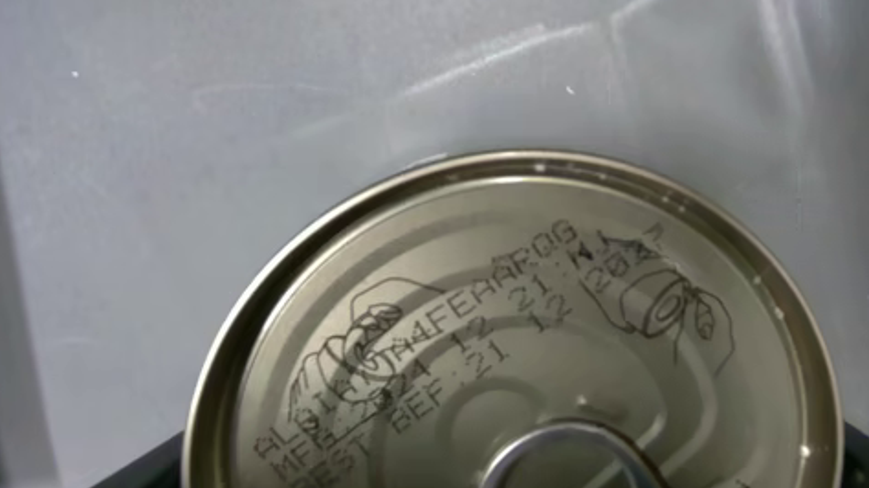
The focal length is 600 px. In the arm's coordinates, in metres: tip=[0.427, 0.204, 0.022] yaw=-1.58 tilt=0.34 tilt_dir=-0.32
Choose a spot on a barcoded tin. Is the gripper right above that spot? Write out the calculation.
Barcoded tin: at (525, 290)
Spot straight below the gripper: (517, 422)
Offset right in the image ≈ 0.000 m
Offset up in the image ≈ 0.025 m
Image right, in the arm's axes = (cos(yaw), sin(yaw)) = (cos(-1.58), sin(-1.58)) = (-0.009, -1.000)
Image up, in the arm's axes = (-sin(yaw), cos(yaw)) = (1.000, -0.009)
Move = offset right · image right + offset up · image up = 0.000 · (-0.009, -1.000) + 0.025 · (1.000, -0.009) = (0.025, 0.000) m
Goal = tip + move = (0.427, 0.204) + (0.025, 0.000) = (0.452, 0.204) m
Length of the move = √(0.025² + 0.000²) = 0.025 m
Lined up (within 0.02 m)? 0.025 ≥ 0.02, so no
